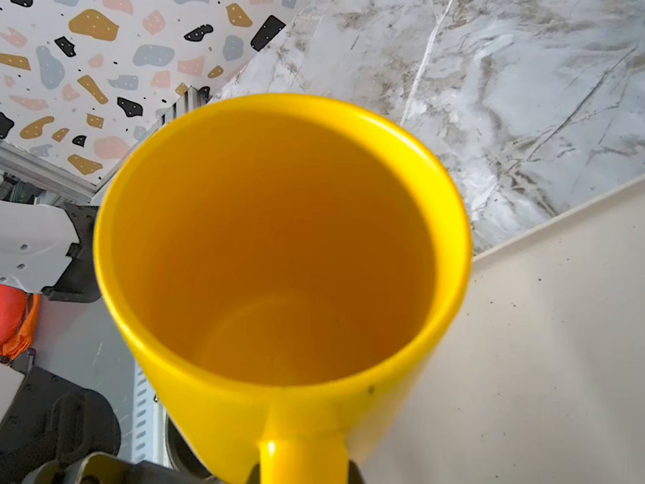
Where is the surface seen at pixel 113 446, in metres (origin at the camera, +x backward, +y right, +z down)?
(-0.233, -0.120, 0.110)

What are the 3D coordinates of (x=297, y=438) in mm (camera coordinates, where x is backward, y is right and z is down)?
(-75, -5, 34)

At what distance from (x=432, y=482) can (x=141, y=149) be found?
0.838 feet

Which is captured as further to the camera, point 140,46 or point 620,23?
point 140,46

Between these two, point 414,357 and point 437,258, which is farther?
point 437,258

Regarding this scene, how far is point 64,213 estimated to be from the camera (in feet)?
1.256

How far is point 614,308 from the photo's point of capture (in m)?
0.240

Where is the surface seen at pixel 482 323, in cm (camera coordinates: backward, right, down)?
(-27.7, 10.4, 5.0)

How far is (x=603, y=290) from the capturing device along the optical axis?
0.806ft

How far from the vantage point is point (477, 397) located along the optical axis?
0.264m

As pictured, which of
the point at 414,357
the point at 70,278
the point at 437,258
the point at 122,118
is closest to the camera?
the point at 414,357

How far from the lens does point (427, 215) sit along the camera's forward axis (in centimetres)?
10.7

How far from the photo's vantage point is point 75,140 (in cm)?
69.4

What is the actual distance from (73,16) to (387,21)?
43.0cm

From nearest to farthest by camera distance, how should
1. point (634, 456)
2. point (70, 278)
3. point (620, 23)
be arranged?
point (634, 456), point (620, 23), point (70, 278)

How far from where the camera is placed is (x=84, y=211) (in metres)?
0.403

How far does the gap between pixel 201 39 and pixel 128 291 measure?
620 millimetres

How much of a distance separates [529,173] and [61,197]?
783 millimetres

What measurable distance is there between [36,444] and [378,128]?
233mm

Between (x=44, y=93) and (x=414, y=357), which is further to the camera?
(x=44, y=93)

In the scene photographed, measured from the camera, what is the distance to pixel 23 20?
0.545 metres

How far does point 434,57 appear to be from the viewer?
38.3cm

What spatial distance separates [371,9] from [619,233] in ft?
1.104
